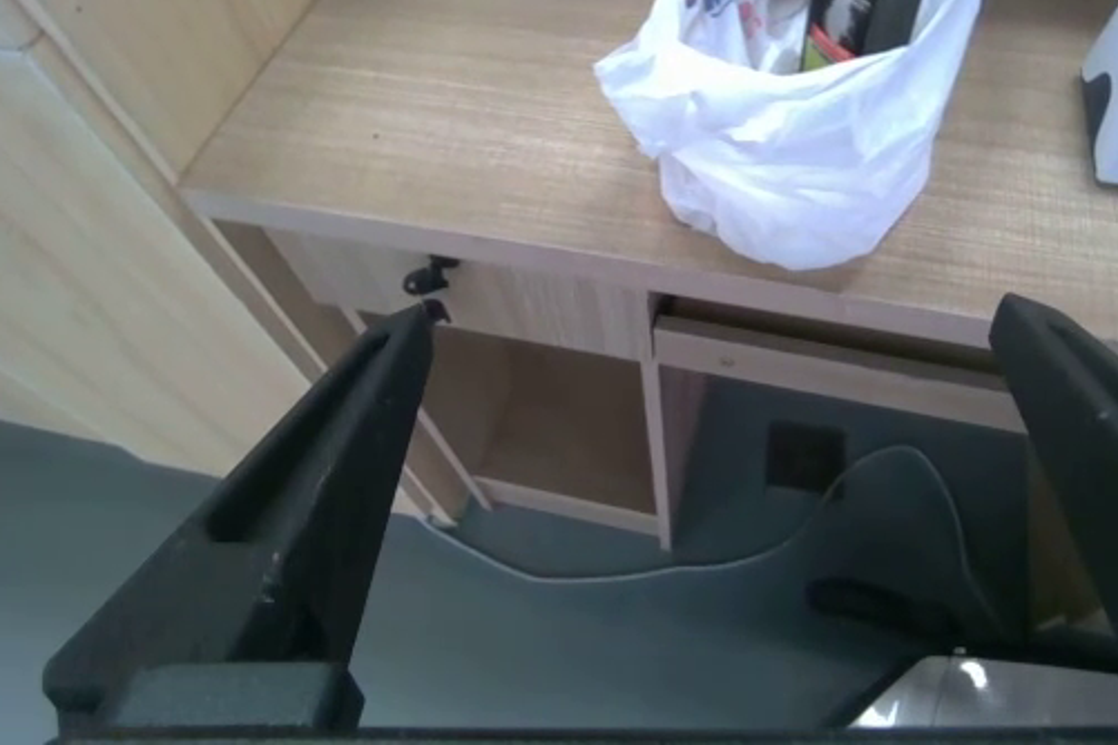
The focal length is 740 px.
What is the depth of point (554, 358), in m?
1.055
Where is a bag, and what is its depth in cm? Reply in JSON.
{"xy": [797, 143], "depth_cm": 33.3}
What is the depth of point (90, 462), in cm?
118.5
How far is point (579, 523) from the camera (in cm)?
105.5
